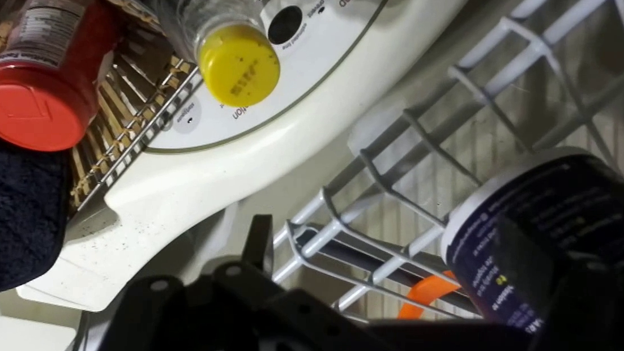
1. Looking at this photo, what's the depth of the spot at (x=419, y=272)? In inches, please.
9.5
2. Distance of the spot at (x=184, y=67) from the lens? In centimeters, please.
33.8
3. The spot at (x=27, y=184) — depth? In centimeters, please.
39.4
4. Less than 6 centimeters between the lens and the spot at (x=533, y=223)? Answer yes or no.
no
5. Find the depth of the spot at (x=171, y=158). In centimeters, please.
38.2
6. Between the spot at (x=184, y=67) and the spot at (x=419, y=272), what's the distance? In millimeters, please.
241
